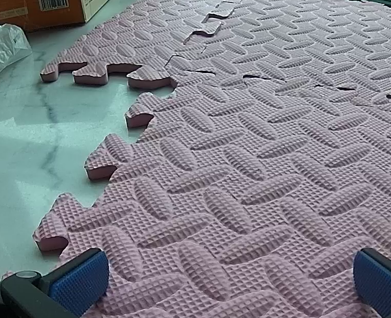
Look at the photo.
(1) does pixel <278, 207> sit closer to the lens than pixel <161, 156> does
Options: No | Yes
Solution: Yes
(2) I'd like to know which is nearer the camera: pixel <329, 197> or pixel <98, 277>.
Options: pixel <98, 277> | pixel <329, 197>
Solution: pixel <98, 277>
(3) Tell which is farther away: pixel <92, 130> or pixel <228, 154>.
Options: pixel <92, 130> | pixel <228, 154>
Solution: pixel <92, 130>
